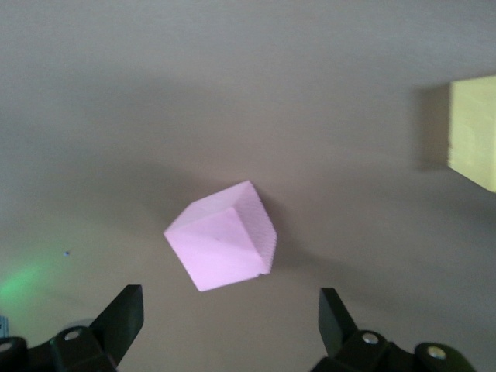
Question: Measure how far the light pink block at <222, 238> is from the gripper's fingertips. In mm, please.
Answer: 66 mm.

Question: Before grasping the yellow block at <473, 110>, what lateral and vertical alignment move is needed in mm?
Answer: Right: 154 mm, then up: 110 mm.

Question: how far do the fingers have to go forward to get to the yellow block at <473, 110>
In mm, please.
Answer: 37 mm.

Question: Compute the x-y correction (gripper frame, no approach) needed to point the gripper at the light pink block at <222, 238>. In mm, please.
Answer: Left: 10 mm, then up: 20 mm.

